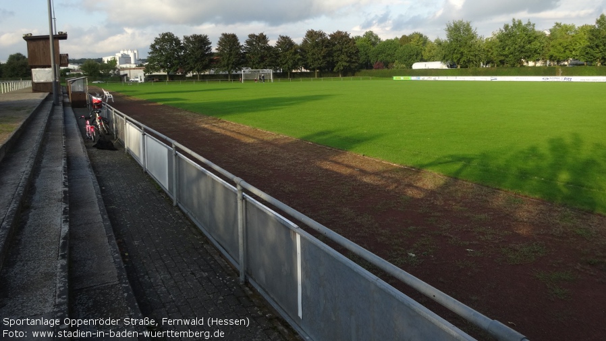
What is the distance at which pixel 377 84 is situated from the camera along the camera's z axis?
7006cm

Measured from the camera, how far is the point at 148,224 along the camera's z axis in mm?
7457

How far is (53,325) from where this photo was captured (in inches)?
153

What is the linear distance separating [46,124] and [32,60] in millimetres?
27270

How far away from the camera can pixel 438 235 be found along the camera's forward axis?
22.7 feet

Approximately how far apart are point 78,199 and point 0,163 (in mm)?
2372

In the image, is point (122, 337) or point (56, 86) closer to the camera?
point (122, 337)

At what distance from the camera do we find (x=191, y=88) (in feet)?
206

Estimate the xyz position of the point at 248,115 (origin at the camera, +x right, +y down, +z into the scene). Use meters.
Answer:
(-2.70, -2.69, 24.56)

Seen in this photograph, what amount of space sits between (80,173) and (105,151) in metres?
3.97

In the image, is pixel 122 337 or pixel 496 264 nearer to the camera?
pixel 122 337

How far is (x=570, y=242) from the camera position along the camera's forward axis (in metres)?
6.62

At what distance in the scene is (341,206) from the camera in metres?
8.41

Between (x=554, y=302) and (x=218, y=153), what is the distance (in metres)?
10.7

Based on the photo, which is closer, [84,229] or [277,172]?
[84,229]

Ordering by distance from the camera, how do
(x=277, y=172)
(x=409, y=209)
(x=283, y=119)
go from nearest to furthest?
(x=409, y=209) → (x=277, y=172) → (x=283, y=119)

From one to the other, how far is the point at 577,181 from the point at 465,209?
3.27 metres

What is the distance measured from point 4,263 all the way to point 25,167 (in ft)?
15.5

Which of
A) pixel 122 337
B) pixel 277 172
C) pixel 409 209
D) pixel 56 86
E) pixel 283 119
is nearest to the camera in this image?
pixel 122 337

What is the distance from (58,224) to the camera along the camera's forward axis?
626 cm

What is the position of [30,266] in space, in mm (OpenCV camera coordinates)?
(-2743, 963, 5023)

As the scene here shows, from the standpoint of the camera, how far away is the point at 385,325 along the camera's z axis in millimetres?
2951

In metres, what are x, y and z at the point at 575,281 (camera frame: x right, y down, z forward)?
(2.97, 1.20, 5.43)
